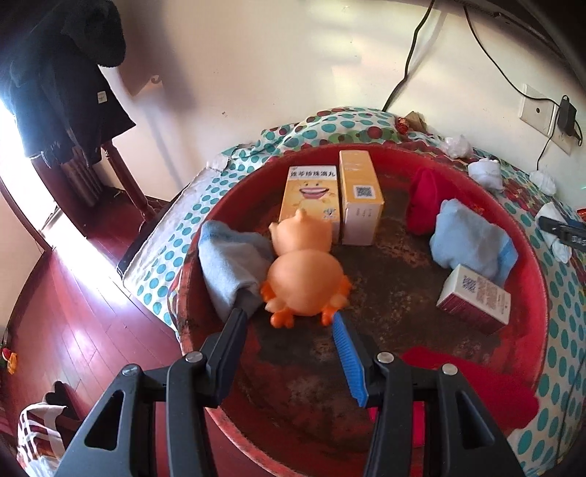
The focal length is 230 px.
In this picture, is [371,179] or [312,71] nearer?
[371,179]

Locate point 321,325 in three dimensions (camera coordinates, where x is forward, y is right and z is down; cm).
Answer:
(15.8, 2.3, 5.2)

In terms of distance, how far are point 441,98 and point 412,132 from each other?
0.10 m

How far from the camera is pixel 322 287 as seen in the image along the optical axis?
13.7cm

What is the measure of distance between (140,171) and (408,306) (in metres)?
1.45

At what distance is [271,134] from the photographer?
0.50 metres

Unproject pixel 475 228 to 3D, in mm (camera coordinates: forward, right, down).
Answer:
(130, 145, -20)

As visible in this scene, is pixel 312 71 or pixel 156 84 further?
pixel 156 84

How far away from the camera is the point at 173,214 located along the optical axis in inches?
19.88

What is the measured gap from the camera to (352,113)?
1.142 ft

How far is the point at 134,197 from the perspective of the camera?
0.79 meters

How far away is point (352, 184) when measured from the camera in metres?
0.17

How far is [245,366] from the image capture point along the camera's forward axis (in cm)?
14.4

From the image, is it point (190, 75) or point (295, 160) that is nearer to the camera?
point (295, 160)

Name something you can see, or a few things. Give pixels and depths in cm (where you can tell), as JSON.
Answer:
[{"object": "red pouch", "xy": [425, 202], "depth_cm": 17.4}, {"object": "red wooden floor", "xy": [73, 312]}, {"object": "red basin", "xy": [527, 257]}, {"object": "red-and-white box", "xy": [474, 299], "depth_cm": 12.0}, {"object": "orange rubber duck", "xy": [306, 272], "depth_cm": 13.8}, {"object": "grey-blue cloth", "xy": [229, 257], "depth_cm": 14.4}]

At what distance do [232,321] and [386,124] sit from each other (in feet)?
1.30

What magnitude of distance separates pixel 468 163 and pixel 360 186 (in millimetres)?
297

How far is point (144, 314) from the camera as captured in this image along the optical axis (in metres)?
0.85
